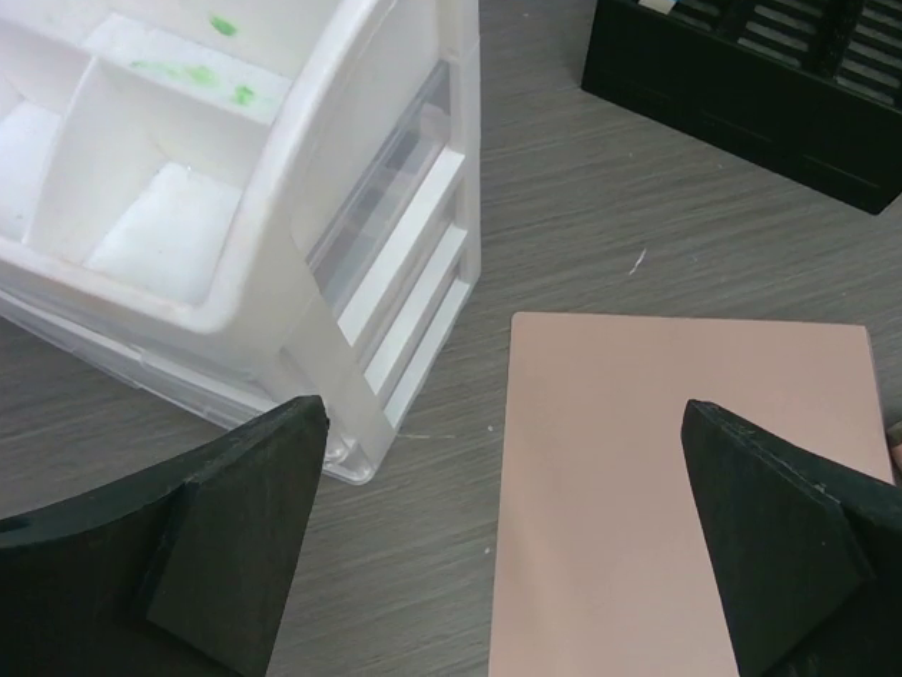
**Question:** If this picture were projected onto a screen, which side would the pink folder be on for the audience in front: left or right?
[A] left
[B] right
**Answer:** [B] right

**Question:** Sliding the pink folder straight sideways out of the frame, which way is the shorter trip, right or left?
[A] left
[B] right
**Answer:** [B] right

